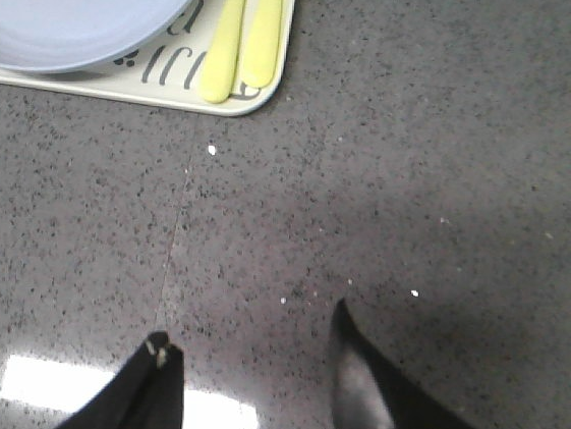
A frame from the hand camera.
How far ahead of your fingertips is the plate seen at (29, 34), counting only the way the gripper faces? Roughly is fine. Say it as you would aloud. twenty-eight centimetres
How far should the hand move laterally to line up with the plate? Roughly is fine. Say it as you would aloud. left fifteen centimetres
